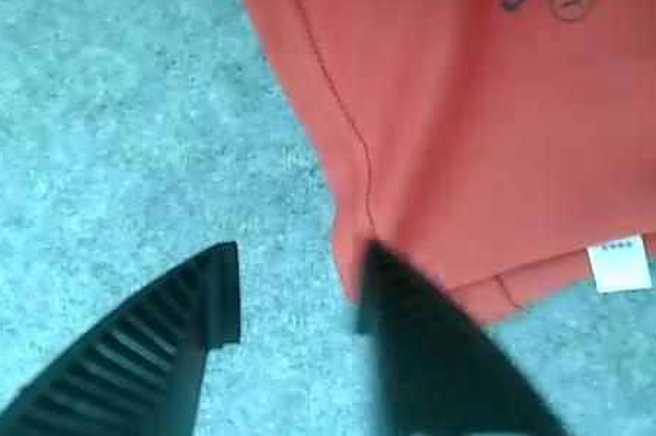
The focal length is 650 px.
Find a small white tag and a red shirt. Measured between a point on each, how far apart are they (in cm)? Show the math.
Small white tag: at (620, 262), depth ≈ 21.0 cm
Red shirt: at (496, 2), depth ≈ 19.9 cm
Offset in the image plane ≈ 9.1 cm
Depth offset = 21.0 − 19.9 = 1.1 cm
Total distance = √(offset in the image plane² + depth offset²) = √(9.1² + 1.1²) = 9.2 cm
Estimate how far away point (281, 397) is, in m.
0.265
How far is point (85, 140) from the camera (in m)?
0.255
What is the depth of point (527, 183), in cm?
21.4
